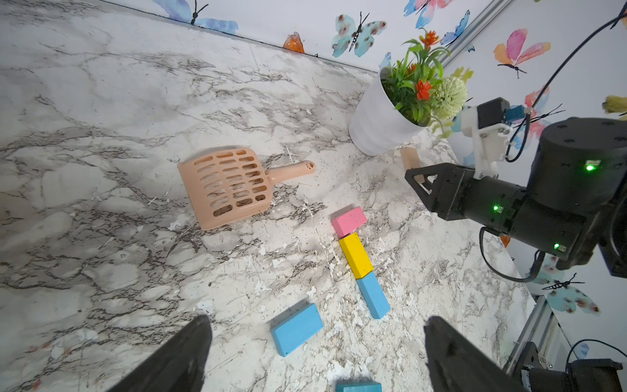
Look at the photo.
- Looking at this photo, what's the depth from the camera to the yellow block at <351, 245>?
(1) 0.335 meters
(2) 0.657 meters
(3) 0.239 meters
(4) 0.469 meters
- (1)
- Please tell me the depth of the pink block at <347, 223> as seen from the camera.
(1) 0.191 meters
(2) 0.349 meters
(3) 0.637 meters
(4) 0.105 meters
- (2)
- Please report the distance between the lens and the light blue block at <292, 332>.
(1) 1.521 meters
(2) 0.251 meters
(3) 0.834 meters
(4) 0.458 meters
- (2)
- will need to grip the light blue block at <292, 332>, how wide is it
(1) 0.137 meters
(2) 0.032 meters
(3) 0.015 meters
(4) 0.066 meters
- (2)
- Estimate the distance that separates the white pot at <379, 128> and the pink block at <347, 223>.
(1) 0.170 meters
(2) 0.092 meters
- (1)
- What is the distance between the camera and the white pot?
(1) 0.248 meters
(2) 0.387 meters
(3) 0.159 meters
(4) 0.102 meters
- (2)
